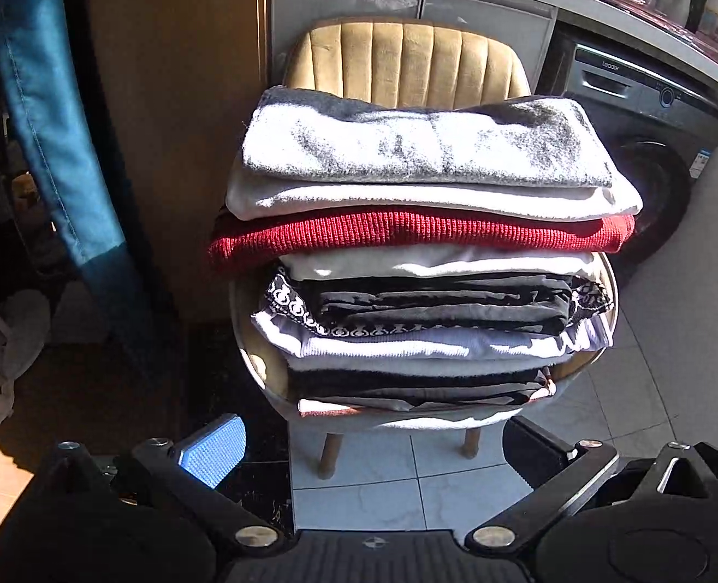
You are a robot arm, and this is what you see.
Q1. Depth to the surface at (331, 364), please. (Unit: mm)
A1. 490 mm.

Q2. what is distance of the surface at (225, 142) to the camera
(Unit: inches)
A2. 27.7 in.

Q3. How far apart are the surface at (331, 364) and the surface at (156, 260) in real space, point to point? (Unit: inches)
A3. 25.4 in.

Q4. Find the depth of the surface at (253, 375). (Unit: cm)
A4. 47.5 cm.

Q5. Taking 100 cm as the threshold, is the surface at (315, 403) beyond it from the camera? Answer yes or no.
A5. No.

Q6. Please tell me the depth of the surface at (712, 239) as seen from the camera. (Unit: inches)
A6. 31.4 in.

